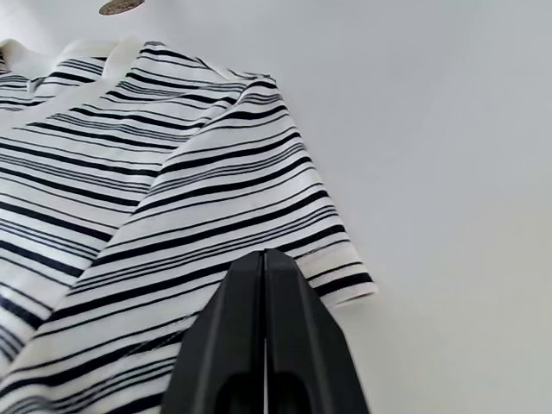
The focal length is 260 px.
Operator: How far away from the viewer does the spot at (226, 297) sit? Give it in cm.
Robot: 6.9 cm
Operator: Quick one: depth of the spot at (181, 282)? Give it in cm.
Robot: 9.9 cm
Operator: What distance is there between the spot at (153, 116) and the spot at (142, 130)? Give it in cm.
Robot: 1.2 cm
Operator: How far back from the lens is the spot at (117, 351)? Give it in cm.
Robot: 8.6 cm
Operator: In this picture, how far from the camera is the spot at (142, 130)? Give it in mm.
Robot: 145 mm
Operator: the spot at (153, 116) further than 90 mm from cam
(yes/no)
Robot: yes
